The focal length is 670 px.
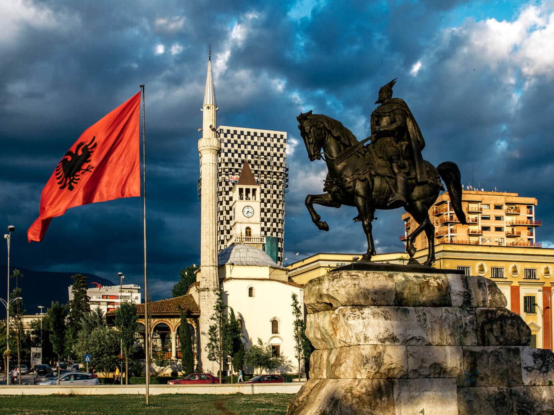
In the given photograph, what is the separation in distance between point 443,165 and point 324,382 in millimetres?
5323

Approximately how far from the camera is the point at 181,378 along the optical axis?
49498mm

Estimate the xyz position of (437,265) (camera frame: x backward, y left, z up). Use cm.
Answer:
(-6813, -1618, -583)

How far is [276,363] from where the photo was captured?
205 ft

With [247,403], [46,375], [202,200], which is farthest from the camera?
[202,200]

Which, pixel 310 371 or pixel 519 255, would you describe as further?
pixel 519 255

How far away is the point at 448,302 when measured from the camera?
12056mm

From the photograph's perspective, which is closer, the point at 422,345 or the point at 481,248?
the point at 422,345

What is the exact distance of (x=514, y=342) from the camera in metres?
12.2

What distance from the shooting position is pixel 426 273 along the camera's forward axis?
40.8 ft

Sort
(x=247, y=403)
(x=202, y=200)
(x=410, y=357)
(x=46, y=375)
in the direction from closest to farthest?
(x=410, y=357)
(x=247, y=403)
(x=46, y=375)
(x=202, y=200)

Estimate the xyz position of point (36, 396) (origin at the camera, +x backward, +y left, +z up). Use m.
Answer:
(-29.25, 10.44, -8.18)

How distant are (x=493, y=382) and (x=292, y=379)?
3960 cm

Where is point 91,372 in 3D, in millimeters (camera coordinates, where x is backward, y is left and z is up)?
(-50590, 13932, -12388)

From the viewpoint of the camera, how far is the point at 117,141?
19.4 metres

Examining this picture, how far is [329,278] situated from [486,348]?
3058 millimetres

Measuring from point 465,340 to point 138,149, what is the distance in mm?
11366

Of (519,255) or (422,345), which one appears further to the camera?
(519,255)

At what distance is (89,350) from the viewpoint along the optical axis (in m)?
51.3

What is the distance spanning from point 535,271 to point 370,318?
210 feet

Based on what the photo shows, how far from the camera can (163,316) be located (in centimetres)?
6259

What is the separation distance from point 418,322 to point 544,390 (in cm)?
271

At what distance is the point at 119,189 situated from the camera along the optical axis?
1900 cm
